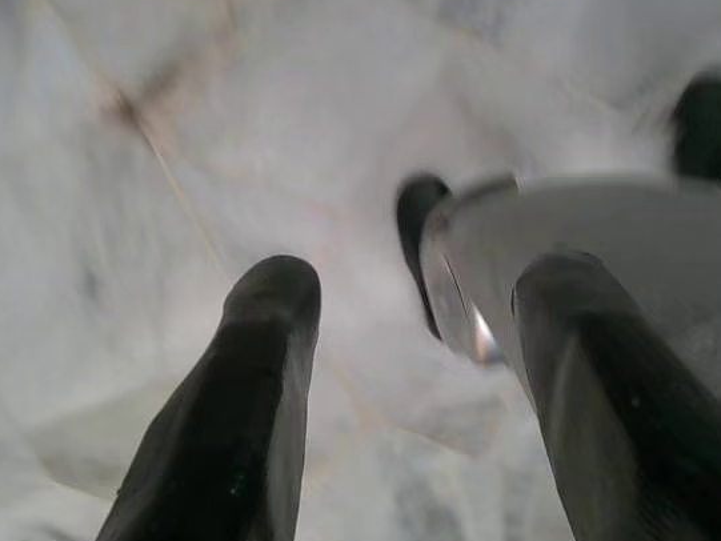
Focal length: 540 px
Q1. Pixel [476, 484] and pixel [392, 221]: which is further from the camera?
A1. pixel [476, 484]

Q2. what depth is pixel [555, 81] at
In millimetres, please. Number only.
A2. 539

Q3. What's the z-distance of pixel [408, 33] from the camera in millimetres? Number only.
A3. 528

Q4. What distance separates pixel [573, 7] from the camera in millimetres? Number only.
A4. 515

